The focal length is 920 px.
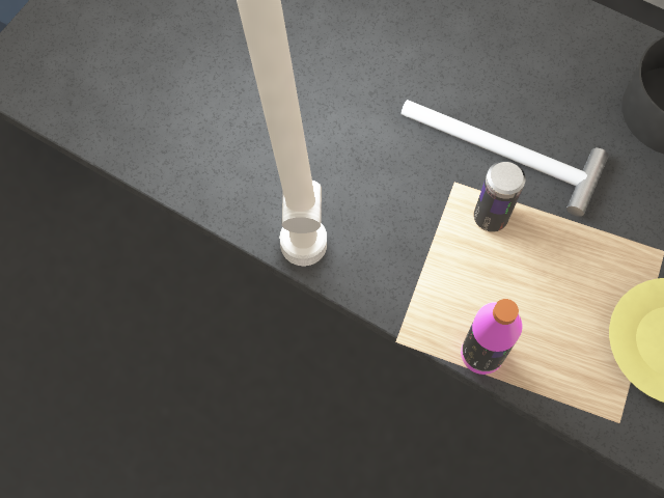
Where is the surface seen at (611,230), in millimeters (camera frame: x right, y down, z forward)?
(420, -27, 1398)

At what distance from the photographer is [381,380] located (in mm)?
2258

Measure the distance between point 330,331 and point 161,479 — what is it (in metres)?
0.54

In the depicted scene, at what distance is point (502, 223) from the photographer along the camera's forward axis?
1.37m

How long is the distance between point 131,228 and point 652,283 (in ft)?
4.78

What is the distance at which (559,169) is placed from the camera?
4.629 feet

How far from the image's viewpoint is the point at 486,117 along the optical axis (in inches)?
58.03

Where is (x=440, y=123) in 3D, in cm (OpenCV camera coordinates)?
(16.9, -19.5, 144.4)

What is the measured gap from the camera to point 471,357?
1270 millimetres

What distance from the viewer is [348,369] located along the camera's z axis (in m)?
2.27

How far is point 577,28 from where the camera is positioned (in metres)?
1.54

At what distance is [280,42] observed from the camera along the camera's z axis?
0.89 metres

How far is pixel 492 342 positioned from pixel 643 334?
0.28 meters

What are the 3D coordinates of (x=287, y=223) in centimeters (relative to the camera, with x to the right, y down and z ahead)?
(-6.0, -3.4, 124.3)

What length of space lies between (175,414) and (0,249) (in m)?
0.65

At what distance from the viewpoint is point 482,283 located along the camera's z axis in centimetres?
136.3
